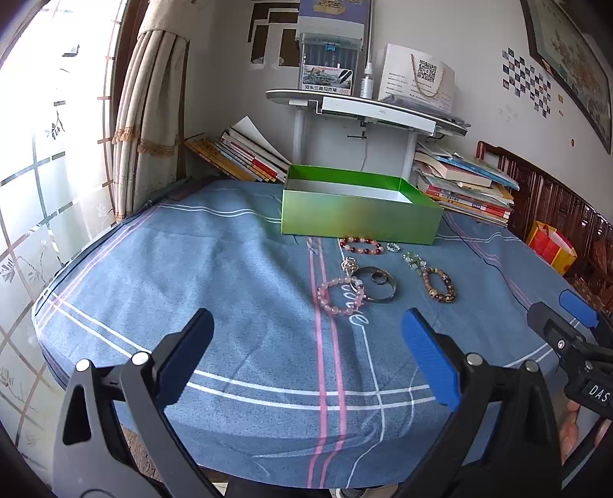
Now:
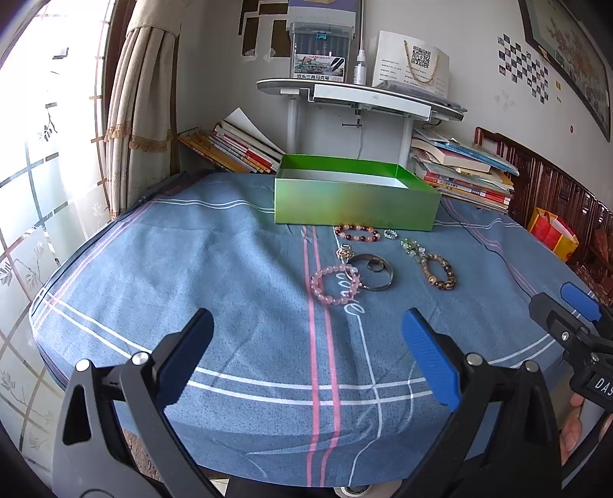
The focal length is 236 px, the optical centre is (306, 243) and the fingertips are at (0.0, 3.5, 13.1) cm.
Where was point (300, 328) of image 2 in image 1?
[307, 336]
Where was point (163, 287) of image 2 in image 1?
[172, 292]
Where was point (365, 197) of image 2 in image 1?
[369, 210]
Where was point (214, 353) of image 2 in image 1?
[224, 359]
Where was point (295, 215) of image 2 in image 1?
[301, 226]
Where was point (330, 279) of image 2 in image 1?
[336, 290]
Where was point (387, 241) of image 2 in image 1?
[390, 254]
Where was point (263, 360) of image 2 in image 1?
[273, 366]
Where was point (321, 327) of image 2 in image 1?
[328, 336]
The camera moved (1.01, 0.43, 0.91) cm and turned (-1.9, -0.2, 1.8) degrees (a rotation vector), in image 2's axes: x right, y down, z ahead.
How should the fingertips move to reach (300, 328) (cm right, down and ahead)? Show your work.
Same point in image 1: (307, 336)
Lens distortion: too large to triangulate
Estimated depth ≈ 19.6 cm
Right of the camera ≈ -0.5 cm
Down from the camera ≈ 7.4 cm
From the fingertips = (right, down, depth) − fingertips = (-0.5, 7.4, 19.6) − (0.0, 3.5, 13.1) = (-0.5, 3.9, 6.5) cm
Between the fingers? no
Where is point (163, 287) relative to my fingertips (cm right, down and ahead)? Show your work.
Same point in image 1: (172, 292)
Lens distortion: too large to triangulate
Estimated depth ≈ 22.1 cm
Right of the camera ≈ -15.7 cm
Down from the camera ≈ 4.8 cm
From the fingertips = (right, down, depth) − fingertips = (-15.7, 4.8, 22.1) − (0.0, 3.5, 13.1) = (-15.7, 1.3, 9.0) cm
Between the fingers? no
